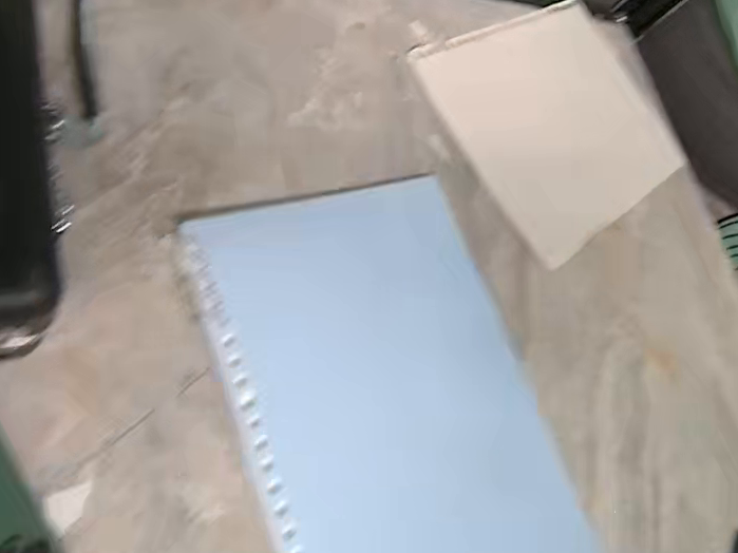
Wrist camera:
<question>i need the depth for the spot at pixel 452,37
A: 537 millimetres B: 904 millimetres</question>
<answer>A</answer>
<question>The spot at pixel 79,211 or the spot at pixel 554,406, which one's closer?
A: the spot at pixel 554,406 B: the spot at pixel 79,211</question>
<answer>B</answer>
<question>Estimate the camera's range to the spot at pixel 383,334.
A: 409 millimetres B: 956 millimetres C: 1462 millimetres D: 625 millimetres</question>
<answer>A</answer>
